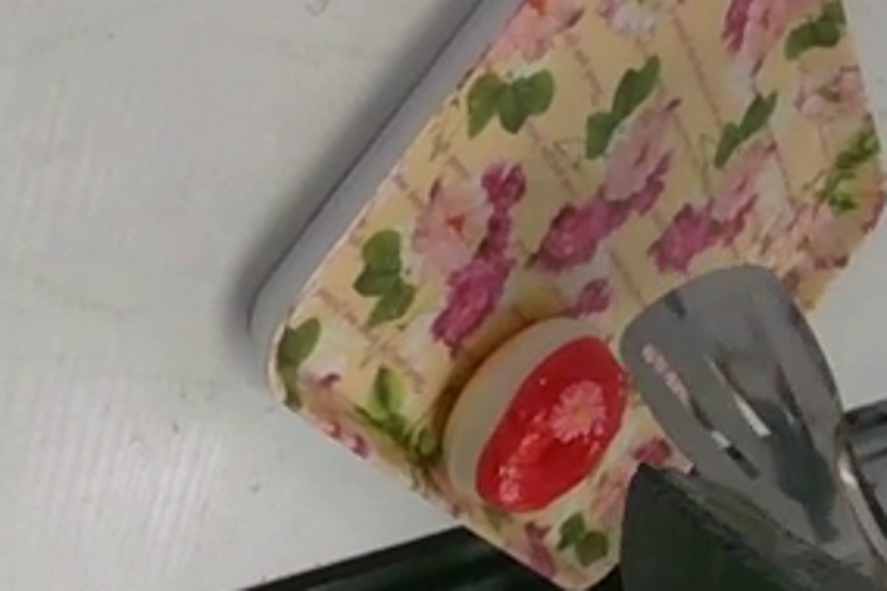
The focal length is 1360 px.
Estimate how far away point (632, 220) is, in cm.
45.6
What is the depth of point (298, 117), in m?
0.333
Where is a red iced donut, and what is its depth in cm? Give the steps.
Pixel: (538, 414)
Edge pixels: (468, 488), (610, 347)
Apparent span = sqrt((610 - 468)^2 + (488 - 347)^2) = 200 px
Real span: about 6.5 cm
Distance = focal length * real span / apparent span = 1360 * 6.5 / 200 = 44.2 cm
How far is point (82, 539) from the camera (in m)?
0.365
